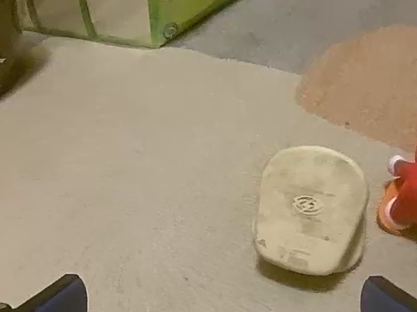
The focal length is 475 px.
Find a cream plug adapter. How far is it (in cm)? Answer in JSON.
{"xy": [311, 218], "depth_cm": 17.7}
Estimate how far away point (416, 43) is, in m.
0.338
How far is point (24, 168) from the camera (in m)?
0.261
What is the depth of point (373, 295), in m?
0.122
